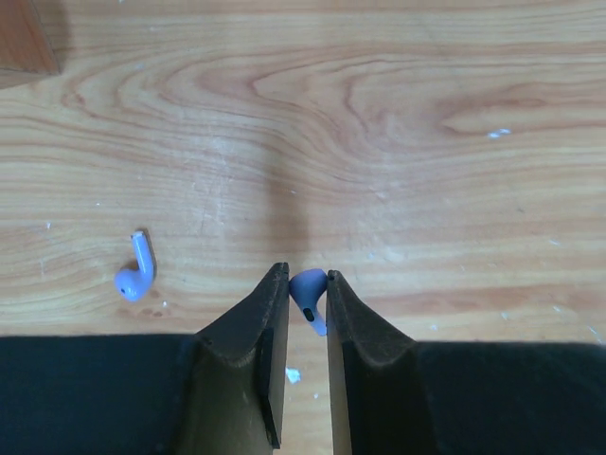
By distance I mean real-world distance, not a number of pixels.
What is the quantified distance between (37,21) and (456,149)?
0.177 m

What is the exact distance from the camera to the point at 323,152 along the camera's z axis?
0.164m

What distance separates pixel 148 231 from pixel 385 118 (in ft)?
0.391

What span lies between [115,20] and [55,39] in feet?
0.081

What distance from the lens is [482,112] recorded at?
162mm

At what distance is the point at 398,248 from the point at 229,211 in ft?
0.272

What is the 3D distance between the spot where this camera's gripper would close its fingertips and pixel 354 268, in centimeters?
4.2

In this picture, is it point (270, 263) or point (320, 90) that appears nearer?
point (320, 90)

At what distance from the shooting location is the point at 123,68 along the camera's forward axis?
5.81 inches

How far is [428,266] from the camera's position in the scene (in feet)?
0.611

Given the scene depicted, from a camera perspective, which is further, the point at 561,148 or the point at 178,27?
the point at 561,148

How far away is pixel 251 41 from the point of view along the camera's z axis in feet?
0.484

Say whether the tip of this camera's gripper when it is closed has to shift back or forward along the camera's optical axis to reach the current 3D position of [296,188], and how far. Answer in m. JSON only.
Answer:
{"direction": "forward", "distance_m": 0.019}

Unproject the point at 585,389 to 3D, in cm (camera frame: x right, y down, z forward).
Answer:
(2.4, 1.4, 3.1)

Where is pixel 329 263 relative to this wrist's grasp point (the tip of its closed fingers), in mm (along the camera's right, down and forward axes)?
(11, -2, 33)

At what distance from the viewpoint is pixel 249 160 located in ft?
0.535

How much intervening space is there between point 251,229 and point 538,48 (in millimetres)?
147

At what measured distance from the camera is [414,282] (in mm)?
189

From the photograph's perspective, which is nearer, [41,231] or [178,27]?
[178,27]

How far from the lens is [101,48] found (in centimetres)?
14.5

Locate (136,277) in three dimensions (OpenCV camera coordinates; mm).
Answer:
(-80, 22, 171)

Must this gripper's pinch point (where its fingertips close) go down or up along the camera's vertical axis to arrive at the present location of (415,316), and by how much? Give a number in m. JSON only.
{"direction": "down", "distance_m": 0.027}

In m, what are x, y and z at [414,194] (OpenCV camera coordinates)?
(0.049, -0.017, 0.173)

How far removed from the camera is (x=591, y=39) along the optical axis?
155mm

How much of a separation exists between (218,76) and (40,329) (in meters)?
0.153
